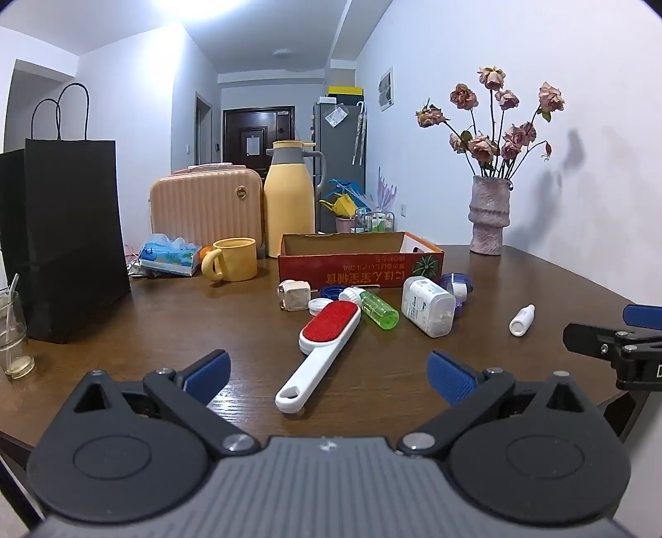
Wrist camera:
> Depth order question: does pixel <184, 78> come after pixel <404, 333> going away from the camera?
Yep
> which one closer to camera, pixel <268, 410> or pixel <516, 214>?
Pixel <268, 410>
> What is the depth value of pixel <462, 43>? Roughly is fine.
1.10 m
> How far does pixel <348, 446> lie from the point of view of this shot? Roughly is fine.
0.06 m
